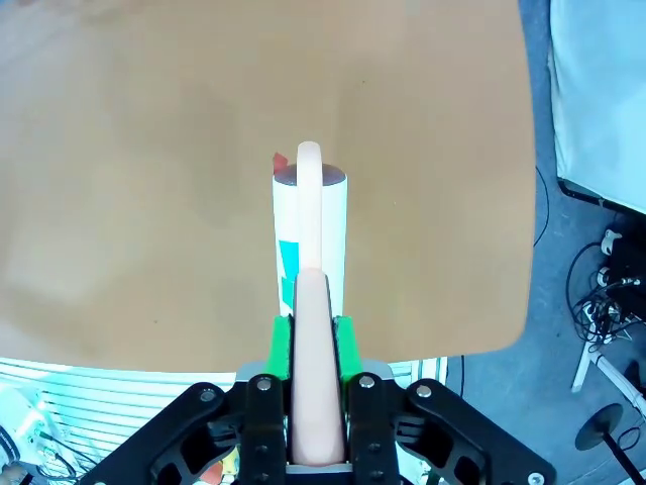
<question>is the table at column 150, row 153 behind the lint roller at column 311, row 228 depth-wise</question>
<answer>Yes.</answer>
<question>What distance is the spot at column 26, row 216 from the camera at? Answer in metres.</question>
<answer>I'd estimate 0.395 metres.</answer>
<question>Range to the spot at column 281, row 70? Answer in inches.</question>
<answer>Estimated at 13.6 inches.</answer>
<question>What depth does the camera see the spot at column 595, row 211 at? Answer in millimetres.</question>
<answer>1055 millimetres, roughly.</answer>
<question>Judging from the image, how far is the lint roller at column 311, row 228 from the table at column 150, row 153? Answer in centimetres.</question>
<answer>It comes to 29.2 centimetres.</answer>
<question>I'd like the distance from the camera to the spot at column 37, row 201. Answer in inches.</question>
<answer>It's 15.3 inches away.</answer>
